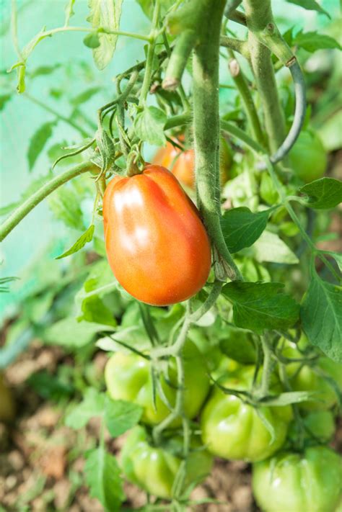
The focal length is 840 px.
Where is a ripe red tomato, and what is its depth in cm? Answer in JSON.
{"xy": [155, 237], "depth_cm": 46.0}
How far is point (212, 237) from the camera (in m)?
0.488
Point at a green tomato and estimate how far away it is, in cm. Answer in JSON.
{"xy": [141, 387], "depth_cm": 67.7}
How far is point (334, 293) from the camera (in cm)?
53.9
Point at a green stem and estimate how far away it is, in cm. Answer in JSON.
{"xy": [246, 99], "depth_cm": 61.3}
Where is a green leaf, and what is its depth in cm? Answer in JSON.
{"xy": [261, 306], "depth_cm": 51.8}
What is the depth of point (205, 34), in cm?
43.1
